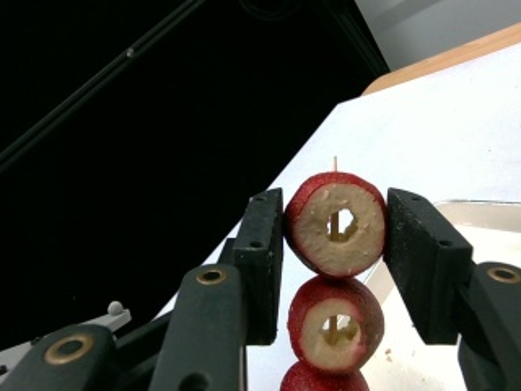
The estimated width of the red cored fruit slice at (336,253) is 2.4 centimetres.
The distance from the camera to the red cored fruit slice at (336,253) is 8.3 centimetres.
